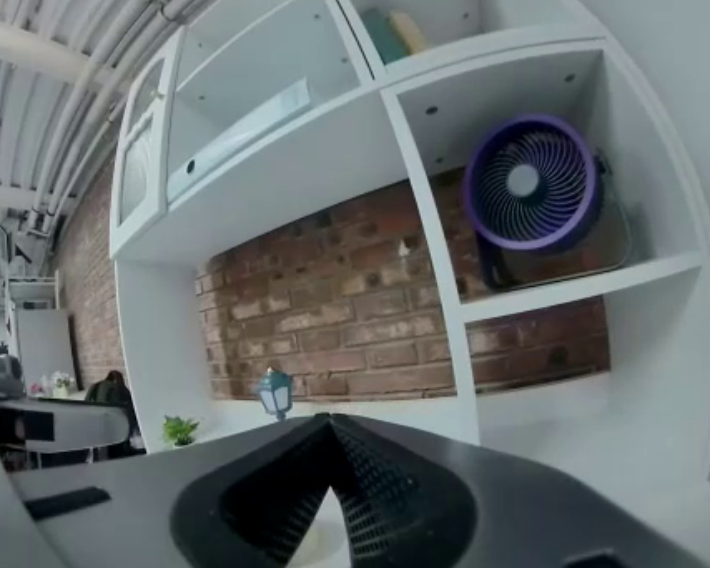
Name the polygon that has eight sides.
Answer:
An octagon
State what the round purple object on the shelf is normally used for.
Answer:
It is a fan, used to blow air and keep people cool.
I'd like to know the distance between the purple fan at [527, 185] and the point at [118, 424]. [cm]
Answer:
Roughly 124.3 cm.
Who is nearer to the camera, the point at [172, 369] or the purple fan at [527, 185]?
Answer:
The purple fan at [527, 185] is closest.
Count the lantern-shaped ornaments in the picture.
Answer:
There is one lantern-shaped ornament.
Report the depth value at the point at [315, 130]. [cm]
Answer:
It's 30.1 cm away.
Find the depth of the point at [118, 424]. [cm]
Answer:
Depth: 60.3 cm.
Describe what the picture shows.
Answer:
A black gripper points toward a white shelving unit against a brick wall, with a purple fan on a shelf and a small green plant and a teal lantern ornament below.
